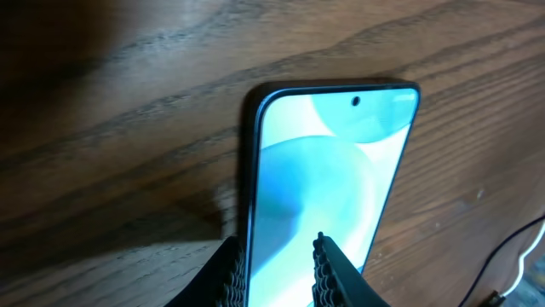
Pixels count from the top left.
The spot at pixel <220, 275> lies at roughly 68 mm from the camera.
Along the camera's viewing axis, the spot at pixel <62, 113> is 61 mm out.
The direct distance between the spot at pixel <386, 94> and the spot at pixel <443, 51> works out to 46 mm.
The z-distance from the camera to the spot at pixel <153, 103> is 70 mm.
